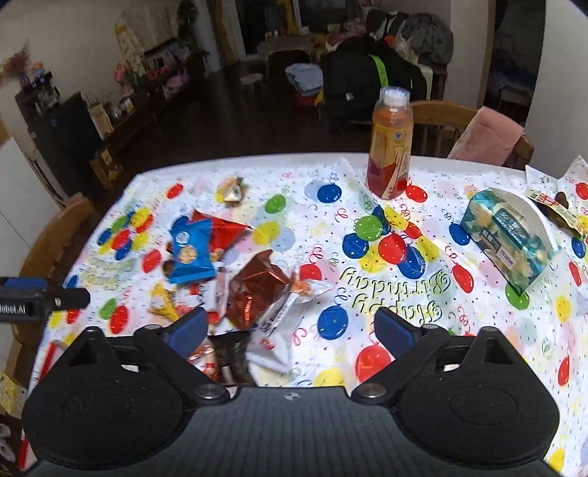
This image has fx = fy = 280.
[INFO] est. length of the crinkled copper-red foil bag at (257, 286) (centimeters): 9.3
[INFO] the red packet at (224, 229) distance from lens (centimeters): 40.0
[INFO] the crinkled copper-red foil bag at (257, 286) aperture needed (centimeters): 5.6
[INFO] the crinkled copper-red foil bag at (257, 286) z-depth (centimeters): 32.6
